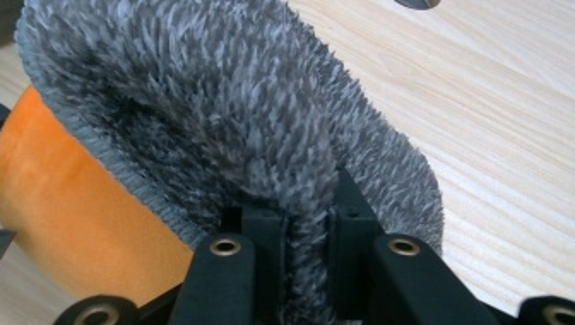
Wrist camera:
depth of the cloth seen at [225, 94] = 2.9 in
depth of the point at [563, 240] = 8.9 in
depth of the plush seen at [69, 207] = 4.5 in
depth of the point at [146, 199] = 3.3 in
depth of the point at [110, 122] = 3.1 in
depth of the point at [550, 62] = 11.7 in
